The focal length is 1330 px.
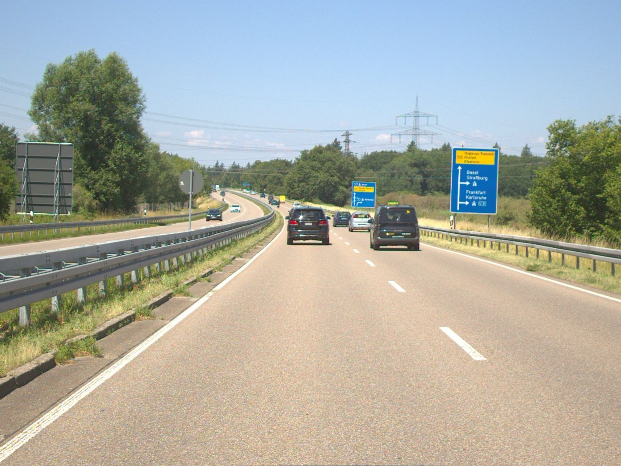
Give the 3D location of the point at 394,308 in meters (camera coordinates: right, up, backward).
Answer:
(1.32, -1.19, -20.95)

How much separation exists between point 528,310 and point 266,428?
12.2m

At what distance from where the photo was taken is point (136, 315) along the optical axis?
18089mm

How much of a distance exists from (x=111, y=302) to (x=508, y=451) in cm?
1209

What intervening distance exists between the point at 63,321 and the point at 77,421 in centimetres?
749

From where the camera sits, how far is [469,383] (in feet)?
39.6

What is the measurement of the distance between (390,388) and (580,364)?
287 cm

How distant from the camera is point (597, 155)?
174ft

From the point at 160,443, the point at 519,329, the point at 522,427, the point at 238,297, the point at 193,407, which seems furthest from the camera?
the point at 238,297

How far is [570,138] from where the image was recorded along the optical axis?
181ft

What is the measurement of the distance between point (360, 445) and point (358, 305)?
13.1 m

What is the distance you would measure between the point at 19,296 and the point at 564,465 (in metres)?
7.69

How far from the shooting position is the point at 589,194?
5393cm

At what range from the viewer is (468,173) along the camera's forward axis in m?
71.4

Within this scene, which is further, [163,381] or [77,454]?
[163,381]

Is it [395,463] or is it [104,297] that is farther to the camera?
[104,297]

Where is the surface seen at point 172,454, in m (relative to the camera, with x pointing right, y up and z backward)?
(-0.87, -1.39, -8.45)

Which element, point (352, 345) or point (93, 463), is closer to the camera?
point (93, 463)

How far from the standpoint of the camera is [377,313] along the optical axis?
20.0 meters

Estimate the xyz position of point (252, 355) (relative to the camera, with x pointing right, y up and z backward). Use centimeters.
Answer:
(-62, -131, -1445)

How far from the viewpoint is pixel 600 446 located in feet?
28.8

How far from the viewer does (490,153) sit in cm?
7132

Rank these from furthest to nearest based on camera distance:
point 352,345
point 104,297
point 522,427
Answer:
point 104,297 → point 352,345 → point 522,427
